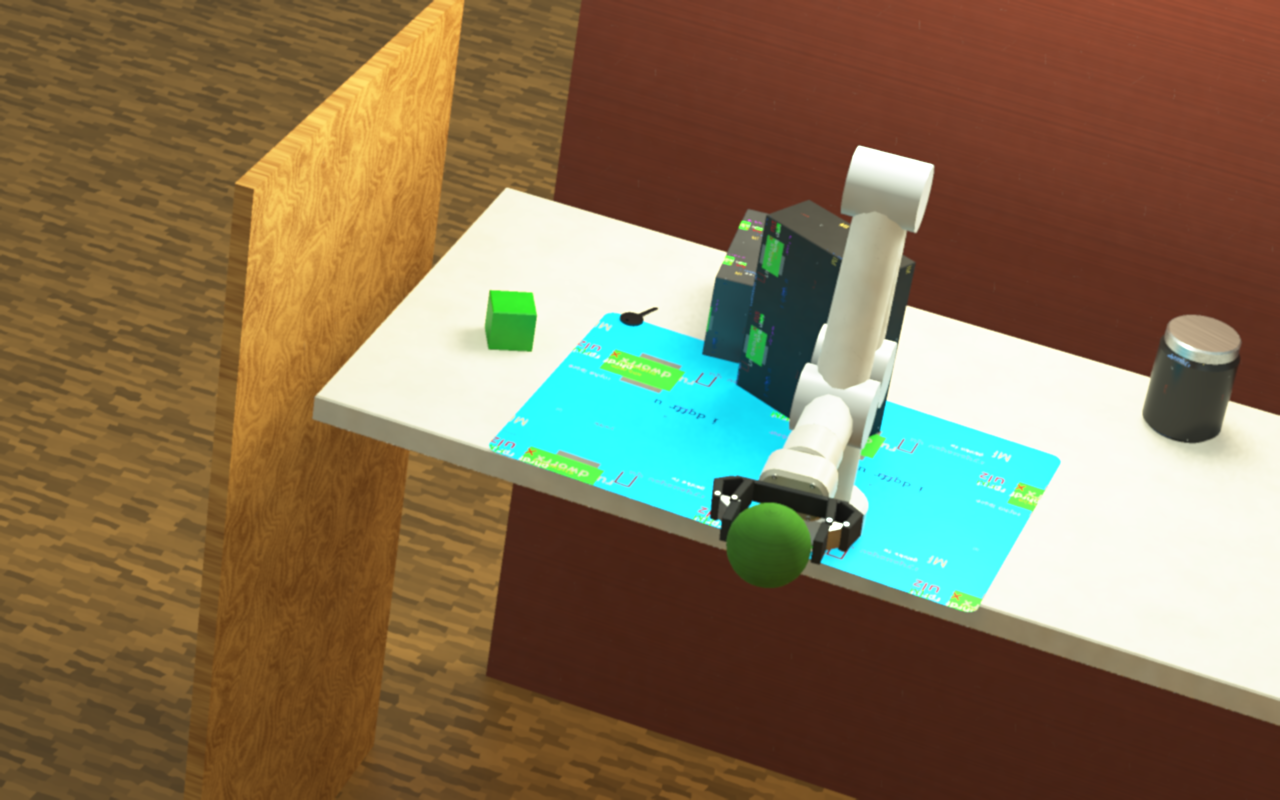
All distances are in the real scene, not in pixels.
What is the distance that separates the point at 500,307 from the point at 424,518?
1244 millimetres

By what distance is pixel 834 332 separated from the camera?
290.5 centimetres

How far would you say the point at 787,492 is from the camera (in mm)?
2800

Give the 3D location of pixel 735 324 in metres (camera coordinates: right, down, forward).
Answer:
(0.097, -0.077, 3.305)

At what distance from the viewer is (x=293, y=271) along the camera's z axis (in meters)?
3.238

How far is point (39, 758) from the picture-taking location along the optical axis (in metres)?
3.924

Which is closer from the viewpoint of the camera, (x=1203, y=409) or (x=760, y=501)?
(x=760, y=501)

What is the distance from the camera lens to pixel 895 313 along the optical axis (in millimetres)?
3165

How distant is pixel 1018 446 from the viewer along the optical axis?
10.714 feet

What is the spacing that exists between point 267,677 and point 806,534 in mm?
996

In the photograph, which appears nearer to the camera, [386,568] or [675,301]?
[675,301]

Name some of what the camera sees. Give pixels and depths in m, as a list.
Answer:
- cube [510,320]: 3.267 m
- jar [1192,379]: 3.273 m

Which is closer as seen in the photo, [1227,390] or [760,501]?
[760,501]

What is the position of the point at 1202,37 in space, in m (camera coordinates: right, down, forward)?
(0.598, -0.386, 3.459)

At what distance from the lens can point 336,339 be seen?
11.252ft

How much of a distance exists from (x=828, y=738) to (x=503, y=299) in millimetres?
1001

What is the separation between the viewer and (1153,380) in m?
3.312

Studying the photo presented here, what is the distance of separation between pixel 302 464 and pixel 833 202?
69.7cm
